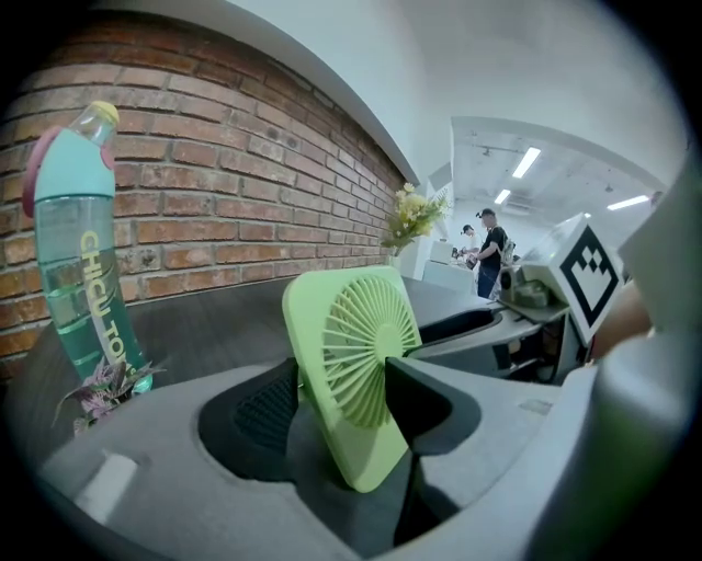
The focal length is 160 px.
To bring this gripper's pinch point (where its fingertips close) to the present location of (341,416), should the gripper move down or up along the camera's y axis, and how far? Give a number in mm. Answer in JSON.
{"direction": "down", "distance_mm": 26}

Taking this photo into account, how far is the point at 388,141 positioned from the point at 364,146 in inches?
4.89

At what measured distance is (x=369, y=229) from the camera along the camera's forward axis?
940mm

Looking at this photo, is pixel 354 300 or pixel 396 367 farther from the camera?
pixel 354 300

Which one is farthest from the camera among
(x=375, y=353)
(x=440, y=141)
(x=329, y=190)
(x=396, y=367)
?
(x=440, y=141)

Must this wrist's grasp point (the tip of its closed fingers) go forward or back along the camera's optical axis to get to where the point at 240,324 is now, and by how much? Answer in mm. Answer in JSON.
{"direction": "forward", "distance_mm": 144}

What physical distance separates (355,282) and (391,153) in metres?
1.02

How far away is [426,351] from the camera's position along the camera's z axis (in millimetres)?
105

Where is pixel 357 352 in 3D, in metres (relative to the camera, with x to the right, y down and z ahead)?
(0.005, 0.046, 0.096)

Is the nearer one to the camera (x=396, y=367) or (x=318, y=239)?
(x=396, y=367)

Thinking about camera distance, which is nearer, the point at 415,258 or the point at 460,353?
the point at 460,353

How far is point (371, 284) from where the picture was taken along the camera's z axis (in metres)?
0.11

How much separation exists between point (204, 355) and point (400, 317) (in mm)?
249

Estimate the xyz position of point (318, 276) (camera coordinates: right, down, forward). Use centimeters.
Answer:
(-1.9, -0.1, 9.9)

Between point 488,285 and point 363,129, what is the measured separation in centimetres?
201.9

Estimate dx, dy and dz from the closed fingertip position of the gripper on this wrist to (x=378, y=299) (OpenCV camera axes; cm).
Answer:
(1.3, -3.8, 0.3)

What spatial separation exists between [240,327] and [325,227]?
0.50 meters

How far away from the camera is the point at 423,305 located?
475 mm

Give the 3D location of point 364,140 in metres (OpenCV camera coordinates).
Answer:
(0.078, -0.695, 0.697)

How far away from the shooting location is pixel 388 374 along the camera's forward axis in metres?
0.09

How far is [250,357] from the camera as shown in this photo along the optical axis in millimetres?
191

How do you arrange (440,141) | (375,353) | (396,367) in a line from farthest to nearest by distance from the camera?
(440,141)
(375,353)
(396,367)

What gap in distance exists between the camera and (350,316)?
100 mm

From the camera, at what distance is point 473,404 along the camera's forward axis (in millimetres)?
41

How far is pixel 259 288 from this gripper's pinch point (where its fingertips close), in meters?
0.41

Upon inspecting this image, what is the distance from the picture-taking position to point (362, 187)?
79.1 centimetres

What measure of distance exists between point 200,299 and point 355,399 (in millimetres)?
401
